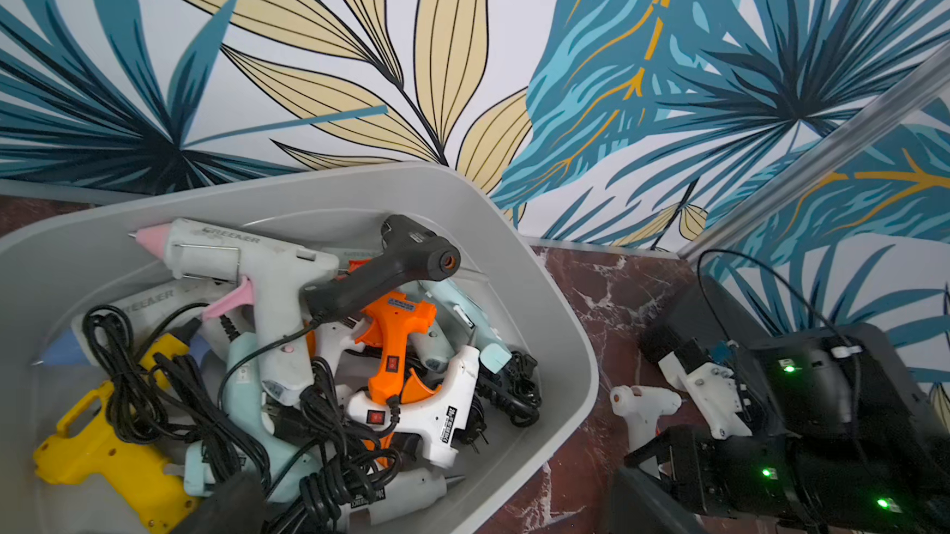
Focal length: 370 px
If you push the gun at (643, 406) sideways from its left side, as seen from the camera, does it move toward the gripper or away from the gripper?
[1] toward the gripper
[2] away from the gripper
[2]
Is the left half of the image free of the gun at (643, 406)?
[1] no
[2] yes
[2]
